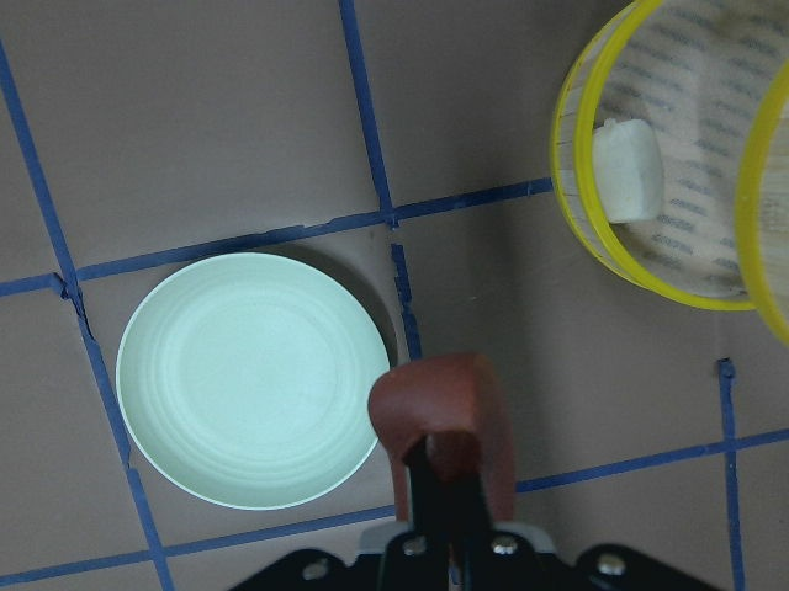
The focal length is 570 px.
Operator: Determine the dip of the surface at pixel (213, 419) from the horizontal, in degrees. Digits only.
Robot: 3
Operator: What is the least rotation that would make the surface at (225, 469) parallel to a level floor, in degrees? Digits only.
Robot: 25
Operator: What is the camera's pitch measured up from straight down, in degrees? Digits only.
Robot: 12
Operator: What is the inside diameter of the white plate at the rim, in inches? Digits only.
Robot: 7.4
